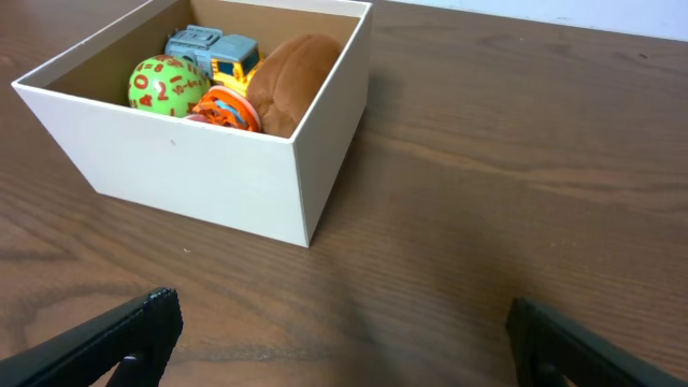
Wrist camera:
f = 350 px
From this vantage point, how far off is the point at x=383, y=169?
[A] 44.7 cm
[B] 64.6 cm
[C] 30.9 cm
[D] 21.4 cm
[C] 30.9 cm
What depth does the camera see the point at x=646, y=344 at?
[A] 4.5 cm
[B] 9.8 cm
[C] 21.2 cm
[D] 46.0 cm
[C] 21.2 cm
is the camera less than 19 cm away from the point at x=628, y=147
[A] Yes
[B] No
[B] No
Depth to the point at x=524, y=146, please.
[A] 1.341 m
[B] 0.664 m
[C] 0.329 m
[C] 0.329 m
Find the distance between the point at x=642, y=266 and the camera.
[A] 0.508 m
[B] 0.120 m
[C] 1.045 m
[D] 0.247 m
[D] 0.247 m
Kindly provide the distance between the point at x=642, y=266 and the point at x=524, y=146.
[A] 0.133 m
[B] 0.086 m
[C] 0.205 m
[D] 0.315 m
[A] 0.133 m
